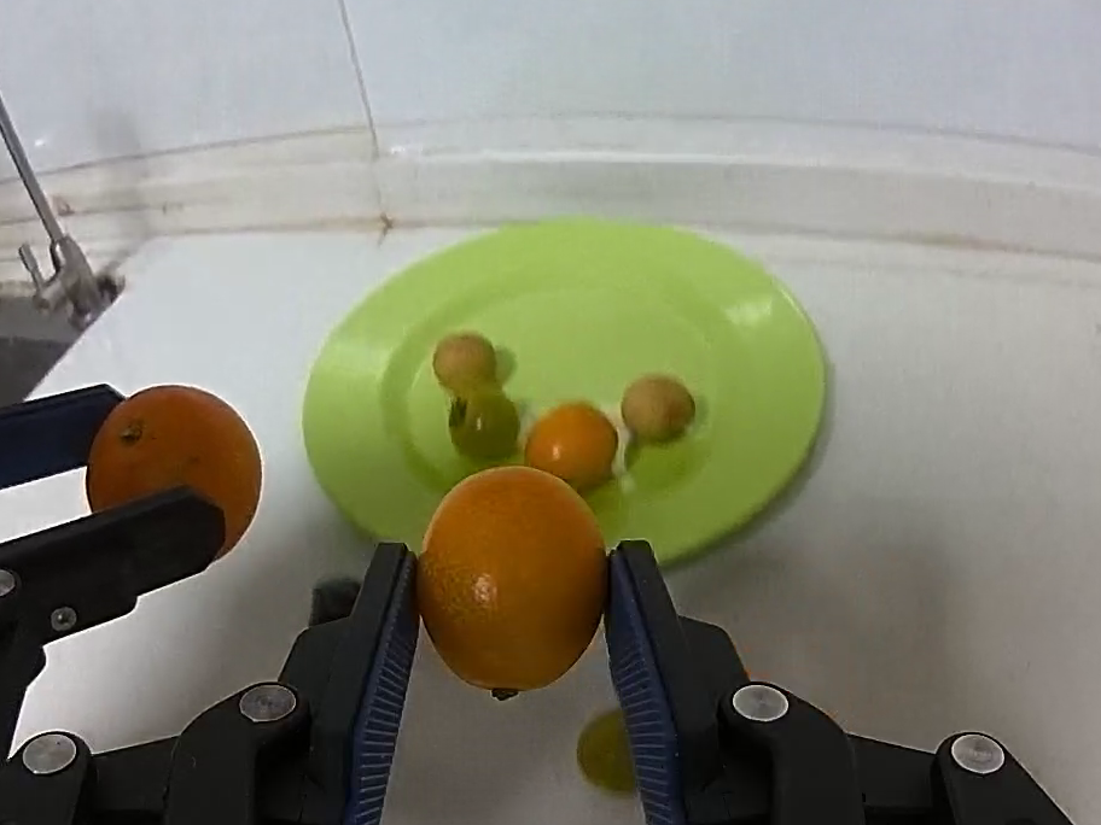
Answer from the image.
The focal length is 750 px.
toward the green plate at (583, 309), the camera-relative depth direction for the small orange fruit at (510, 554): farther
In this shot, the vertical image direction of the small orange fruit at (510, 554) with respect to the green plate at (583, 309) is down.
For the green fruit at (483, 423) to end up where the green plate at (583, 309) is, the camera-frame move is 1.7 inches to the right, 1.9 inches up and 2.9 inches forward.
